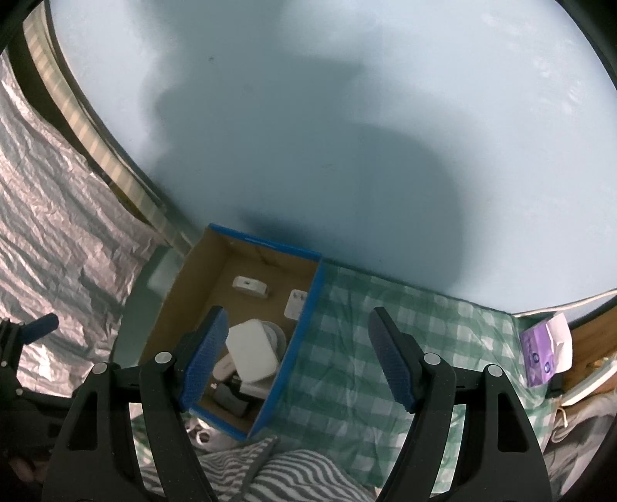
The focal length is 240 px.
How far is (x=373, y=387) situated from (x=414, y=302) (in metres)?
0.18

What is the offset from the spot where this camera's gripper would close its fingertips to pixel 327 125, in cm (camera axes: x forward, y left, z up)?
(9.9, -2.9, 17.1)

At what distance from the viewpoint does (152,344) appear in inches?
13.11

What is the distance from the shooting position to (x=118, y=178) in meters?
0.41

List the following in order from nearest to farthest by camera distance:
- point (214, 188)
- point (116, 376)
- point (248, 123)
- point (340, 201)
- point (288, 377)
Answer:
point (116, 376) → point (248, 123) → point (340, 201) → point (288, 377) → point (214, 188)

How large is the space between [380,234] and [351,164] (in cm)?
13.5

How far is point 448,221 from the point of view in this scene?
267 millimetres

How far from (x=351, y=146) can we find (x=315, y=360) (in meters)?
0.34

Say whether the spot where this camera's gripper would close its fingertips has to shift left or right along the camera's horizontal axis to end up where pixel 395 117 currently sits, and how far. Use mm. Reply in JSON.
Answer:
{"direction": "right", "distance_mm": 91}

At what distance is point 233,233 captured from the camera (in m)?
0.42

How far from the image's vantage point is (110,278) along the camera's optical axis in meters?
0.48

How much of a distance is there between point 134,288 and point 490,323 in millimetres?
962

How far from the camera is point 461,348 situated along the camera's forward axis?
353mm

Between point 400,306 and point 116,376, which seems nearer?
point 116,376

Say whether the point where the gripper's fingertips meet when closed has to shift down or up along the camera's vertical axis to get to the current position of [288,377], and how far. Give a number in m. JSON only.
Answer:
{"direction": "down", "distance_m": 0.187}

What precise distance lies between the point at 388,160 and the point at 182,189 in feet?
1.44

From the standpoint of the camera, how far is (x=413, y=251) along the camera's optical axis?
350 mm

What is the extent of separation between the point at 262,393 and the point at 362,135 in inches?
14.45

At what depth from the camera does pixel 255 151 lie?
30.3 cm

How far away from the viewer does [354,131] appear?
0.729 feet

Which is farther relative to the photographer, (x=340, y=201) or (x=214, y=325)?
(x=340, y=201)

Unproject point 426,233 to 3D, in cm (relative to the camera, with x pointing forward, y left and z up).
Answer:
(30.5, -18.1, 2.5)

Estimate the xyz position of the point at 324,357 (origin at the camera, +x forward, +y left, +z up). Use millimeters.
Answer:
(391, -44, -189)

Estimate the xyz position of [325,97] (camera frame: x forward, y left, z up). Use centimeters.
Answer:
(20.0, -2.5, 15.2)

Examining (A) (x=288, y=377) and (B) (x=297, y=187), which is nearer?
(B) (x=297, y=187)

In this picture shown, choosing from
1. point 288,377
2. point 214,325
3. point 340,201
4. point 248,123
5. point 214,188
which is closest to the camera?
point 214,325

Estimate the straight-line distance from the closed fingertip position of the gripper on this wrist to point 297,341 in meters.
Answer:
0.25
